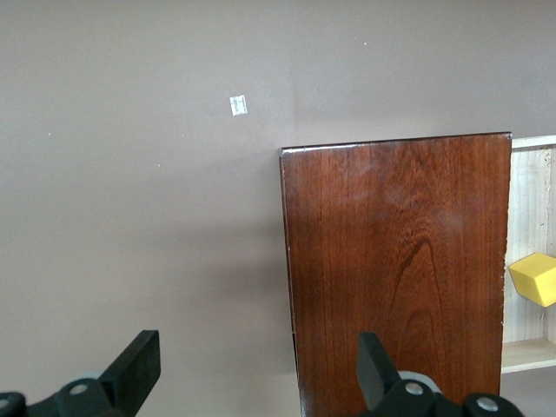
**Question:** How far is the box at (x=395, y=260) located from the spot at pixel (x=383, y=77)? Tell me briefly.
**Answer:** It comes to 32.1 centimeters.

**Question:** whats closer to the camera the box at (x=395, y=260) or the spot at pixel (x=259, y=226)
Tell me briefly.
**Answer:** The closer one is the box at (x=395, y=260).

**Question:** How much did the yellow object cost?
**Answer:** Can't tell from the photo.

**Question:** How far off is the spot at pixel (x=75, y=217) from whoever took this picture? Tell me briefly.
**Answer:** I'd say 56.7 centimeters.

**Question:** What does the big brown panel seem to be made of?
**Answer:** It seems to be made of glossy, dark reddish-brown wood.

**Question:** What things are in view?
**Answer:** Brown panel, pale shelf, yellow block, small white sticker, black gripper fingers, grey surface.

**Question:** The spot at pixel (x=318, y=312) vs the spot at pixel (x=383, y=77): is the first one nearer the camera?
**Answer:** yep

